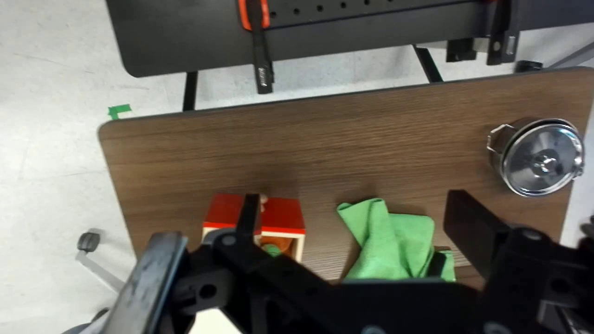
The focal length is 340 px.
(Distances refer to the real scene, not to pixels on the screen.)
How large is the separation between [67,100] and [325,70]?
912 millimetres

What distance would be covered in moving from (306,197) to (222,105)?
84.0 cm

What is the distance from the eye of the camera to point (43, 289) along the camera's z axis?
1.502m

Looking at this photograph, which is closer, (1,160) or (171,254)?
(171,254)

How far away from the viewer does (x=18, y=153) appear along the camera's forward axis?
1267mm

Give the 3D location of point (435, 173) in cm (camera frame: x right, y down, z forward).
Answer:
(19.1, 0.7, 47.4)

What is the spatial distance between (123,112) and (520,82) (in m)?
1.213

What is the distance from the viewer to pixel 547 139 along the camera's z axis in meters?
0.424

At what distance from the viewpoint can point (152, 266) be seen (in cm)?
9.9

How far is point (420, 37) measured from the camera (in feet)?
1.327

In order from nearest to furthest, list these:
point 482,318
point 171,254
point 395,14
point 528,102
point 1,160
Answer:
point 482,318 → point 171,254 → point 395,14 → point 528,102 → point 1,160

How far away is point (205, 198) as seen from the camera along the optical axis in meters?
0.476

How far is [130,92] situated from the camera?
1201mm

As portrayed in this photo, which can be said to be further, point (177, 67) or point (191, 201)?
point (191, 201)

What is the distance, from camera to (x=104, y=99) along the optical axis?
1.208 meters

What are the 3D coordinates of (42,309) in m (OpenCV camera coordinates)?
(-1.156, 0.640, 1.542)

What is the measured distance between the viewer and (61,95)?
1.196 metres

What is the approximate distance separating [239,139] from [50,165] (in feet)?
3.959

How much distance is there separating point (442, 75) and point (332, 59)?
0.386 metres

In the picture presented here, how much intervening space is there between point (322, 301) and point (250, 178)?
39.4cm

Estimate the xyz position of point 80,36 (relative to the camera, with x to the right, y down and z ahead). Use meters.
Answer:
(-0.719, -0.437, 1.127)

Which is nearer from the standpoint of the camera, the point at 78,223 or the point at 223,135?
the point at 223,135

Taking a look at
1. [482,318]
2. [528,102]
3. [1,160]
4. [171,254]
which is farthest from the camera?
[1,160]
